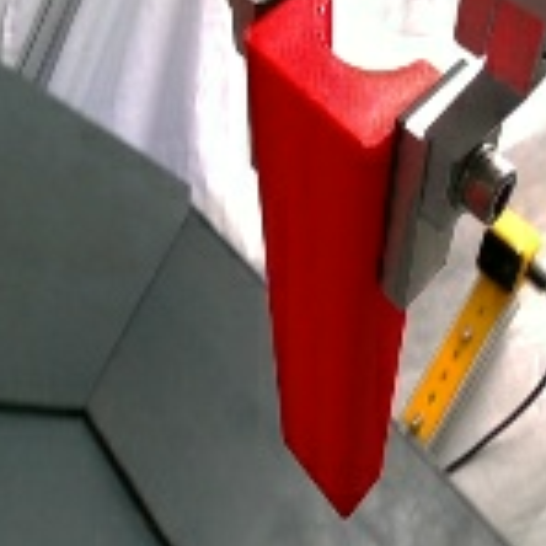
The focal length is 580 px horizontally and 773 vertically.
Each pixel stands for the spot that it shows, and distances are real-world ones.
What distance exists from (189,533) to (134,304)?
0.640 feet

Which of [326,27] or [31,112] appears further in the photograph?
[31,112]

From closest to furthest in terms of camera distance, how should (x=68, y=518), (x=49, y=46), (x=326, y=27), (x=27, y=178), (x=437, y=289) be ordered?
1. (x=326, y=27)
2. (x=68, y=518)
3. (x=27, y=178)
4. (x=437, y=289)
5. (x=49, y=46)

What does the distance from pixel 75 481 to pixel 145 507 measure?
0.055 m

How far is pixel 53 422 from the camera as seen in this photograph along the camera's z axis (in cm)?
48.2

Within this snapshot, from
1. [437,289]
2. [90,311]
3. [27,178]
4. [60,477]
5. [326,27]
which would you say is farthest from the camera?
[437,289]

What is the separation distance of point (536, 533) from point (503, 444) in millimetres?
68

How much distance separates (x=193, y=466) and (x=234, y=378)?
0.251ft

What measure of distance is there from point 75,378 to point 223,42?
41.8cm

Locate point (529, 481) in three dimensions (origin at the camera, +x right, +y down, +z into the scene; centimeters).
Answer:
(24.6, 15.0, 53.0)

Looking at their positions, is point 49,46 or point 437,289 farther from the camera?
point 49,46

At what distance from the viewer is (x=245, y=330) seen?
55.8 cm

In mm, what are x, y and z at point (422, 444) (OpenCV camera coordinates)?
(145, 125, 545)

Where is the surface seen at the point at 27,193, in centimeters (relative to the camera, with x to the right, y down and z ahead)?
(-19.8, -4.8, 48.2)

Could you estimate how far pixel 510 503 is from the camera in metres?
0.534

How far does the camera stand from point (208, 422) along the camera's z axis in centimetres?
49.9

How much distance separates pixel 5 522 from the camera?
36.6cm

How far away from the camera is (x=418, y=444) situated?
1.628 feet

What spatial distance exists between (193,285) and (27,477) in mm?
224

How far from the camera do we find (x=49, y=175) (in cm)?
50.4

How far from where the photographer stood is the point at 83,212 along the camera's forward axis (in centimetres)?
53.0

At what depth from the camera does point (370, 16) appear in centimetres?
71.5

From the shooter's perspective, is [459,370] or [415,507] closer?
[415,507]
